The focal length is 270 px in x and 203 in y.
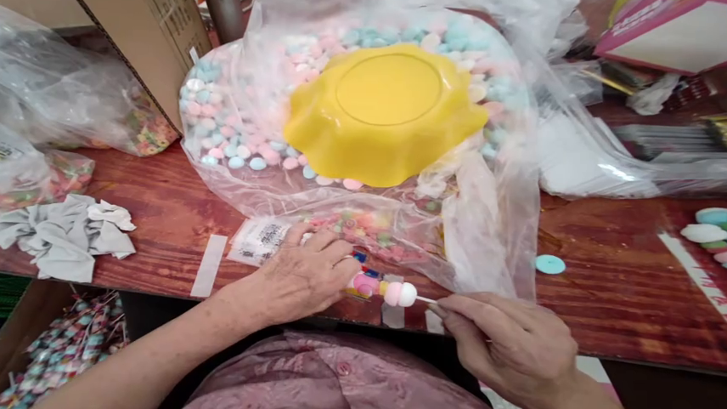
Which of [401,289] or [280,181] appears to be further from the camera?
[280,181]

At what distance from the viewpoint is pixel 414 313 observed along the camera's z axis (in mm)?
330

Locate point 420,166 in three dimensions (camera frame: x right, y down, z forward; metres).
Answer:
(0.065, -0.063, 0.367)

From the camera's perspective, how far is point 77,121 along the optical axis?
0.251 metres

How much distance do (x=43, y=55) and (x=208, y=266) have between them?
388mm

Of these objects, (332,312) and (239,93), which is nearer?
(332,312)

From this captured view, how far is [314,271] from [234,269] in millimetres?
146

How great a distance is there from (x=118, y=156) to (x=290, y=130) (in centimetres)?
31.3

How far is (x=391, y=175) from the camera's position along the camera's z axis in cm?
36.8

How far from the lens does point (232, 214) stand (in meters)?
0.347

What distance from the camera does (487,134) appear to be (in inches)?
16.31

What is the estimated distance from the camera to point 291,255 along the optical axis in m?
0.252

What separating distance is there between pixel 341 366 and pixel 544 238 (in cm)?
31.8

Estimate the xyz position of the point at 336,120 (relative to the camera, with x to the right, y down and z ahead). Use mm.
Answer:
(-32, -128, 312)

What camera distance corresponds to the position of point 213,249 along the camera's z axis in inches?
12.38

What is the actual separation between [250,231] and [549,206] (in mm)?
407

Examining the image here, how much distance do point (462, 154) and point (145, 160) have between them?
1.539ft

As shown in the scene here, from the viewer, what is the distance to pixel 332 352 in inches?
10.38

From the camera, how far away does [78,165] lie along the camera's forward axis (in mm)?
305

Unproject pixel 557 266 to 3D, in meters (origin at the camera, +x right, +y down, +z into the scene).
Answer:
(0.210, 0.094, 0.388)
